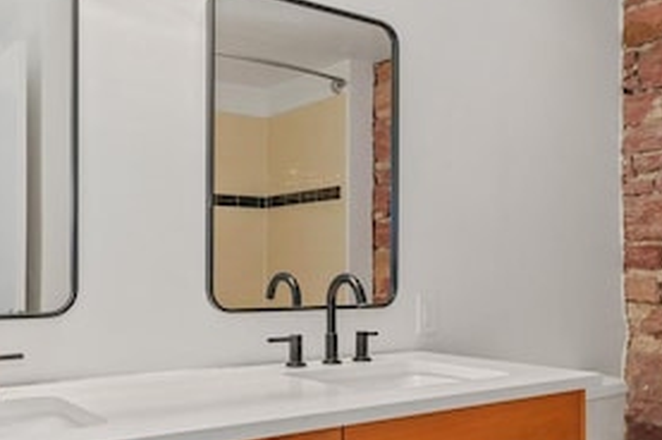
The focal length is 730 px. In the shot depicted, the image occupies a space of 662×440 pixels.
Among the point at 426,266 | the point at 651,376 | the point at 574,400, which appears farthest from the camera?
the point at 651,376

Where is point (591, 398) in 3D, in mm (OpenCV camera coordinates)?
(846, 590, 2414)

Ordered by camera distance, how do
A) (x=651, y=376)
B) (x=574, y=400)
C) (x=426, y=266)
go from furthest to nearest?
(x=651, y=376)
(x=426, y=266)
(x=574, y=400)

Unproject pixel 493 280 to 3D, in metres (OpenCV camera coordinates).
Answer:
(0.53, 0.21, 2.47)

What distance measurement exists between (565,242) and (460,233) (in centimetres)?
55

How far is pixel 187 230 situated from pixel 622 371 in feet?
6.37

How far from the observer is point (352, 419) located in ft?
4.28

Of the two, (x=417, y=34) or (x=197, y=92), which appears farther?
(x=417, y=34)

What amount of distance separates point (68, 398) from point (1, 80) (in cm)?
70

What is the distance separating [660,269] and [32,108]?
7.52ft

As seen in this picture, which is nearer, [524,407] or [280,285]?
[524,407]

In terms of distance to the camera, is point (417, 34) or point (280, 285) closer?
point (280, 285)

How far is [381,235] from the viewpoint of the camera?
2.18m

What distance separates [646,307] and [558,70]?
956 millimetres

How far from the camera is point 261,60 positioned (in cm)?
195

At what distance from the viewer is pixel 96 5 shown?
168 cm

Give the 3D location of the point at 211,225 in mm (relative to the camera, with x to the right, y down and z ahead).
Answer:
(-304, 19, 1817)

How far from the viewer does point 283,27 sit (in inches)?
79.6

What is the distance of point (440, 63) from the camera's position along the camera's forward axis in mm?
2383

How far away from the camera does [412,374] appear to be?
77.3 inches

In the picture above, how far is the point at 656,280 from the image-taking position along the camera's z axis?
2.83m

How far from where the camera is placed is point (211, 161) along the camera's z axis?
72.1 inches

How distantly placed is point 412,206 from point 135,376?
3.34ft
